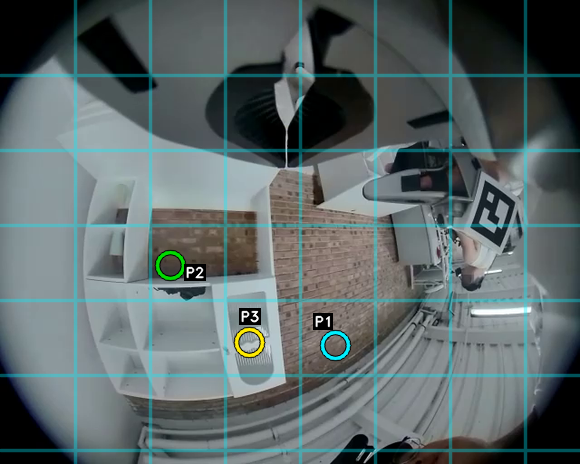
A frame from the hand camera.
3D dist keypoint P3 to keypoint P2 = 0.664 metres
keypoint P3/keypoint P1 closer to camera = keypoint P3
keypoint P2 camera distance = 0.706 metres
